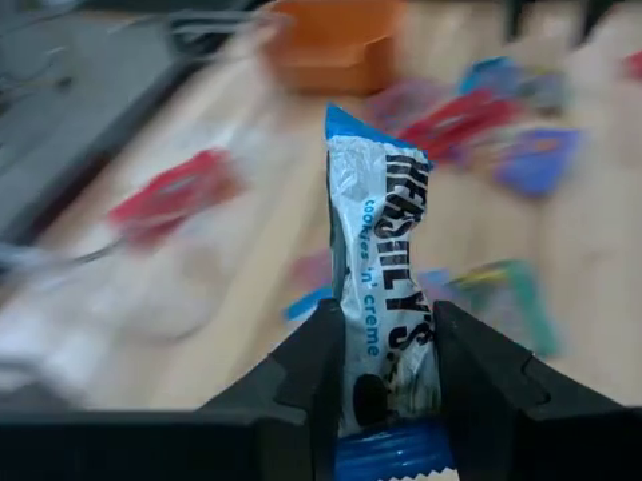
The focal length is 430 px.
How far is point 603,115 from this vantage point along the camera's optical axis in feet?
1.191

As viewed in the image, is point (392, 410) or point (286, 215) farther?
point (286, 215)

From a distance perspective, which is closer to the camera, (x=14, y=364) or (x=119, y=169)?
(x=14, y=364)

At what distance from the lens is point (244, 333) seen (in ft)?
0.952

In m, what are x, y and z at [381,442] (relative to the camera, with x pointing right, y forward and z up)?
(0.013, 0.092, -0.044)

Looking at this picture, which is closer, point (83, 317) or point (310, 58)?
point (83, 317)

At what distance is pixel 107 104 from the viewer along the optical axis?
479mm

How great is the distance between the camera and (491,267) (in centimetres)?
28.5

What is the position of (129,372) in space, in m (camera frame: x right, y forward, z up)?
(-0.125, 0.288, -0.086)

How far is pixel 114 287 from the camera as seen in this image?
0.336m

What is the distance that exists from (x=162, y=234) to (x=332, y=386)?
0.316 meters

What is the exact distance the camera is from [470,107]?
39.2 centimetres

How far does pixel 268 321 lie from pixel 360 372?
20.7cm

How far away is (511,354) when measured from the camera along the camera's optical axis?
7.3 cm

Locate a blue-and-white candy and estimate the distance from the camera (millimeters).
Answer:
[376, 254], 96 millimeters

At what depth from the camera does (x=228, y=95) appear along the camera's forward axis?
491 millimetres

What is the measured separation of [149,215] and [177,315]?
10.2 cm
